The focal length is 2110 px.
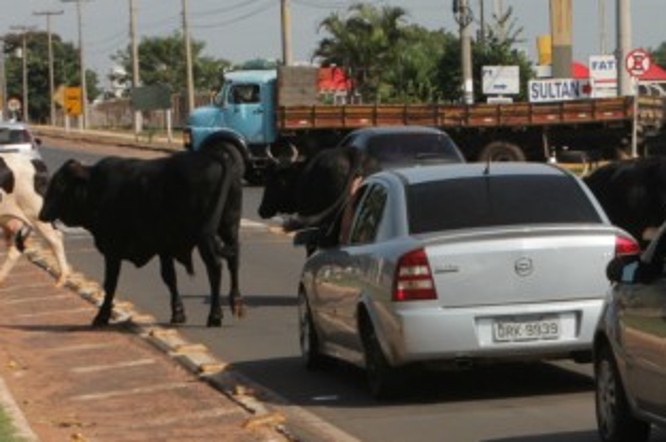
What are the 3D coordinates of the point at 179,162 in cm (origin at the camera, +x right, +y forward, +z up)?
(-153, 2123, 59)

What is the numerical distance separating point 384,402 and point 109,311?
22.7 ft

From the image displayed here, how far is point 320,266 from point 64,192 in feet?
20.2

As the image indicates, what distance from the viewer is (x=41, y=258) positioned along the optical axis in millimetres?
33076

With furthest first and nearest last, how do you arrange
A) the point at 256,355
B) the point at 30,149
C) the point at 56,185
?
the point at 30,149
the point at 56,185
the point at 256,355

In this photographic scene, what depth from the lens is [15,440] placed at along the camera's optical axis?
12754 millimetres

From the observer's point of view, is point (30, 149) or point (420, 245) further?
point (30, 149)

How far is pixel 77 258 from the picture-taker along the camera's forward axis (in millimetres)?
33685

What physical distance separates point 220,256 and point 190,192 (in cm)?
72

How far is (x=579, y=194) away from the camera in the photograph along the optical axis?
15565mm

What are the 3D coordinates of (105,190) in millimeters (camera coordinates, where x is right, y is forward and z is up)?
(-2325, 21684, 317)

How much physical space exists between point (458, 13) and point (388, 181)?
2125 inches

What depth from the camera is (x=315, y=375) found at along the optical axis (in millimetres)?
17166

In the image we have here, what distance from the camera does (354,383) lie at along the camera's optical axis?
16.5 metres

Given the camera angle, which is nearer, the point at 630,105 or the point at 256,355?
the point at 256,355

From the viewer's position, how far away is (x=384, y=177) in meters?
16.2

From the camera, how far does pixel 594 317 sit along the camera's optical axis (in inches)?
576

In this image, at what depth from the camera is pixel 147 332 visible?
828 inches

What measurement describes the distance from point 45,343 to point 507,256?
7.48 metres

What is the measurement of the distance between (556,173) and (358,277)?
1.70 meters

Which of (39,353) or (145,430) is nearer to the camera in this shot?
(145,430)

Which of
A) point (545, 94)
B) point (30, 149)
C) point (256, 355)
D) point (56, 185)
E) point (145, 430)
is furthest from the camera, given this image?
point (545, 94)

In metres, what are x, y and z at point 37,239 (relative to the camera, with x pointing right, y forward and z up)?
(-5.22, 37.57, -0.32)
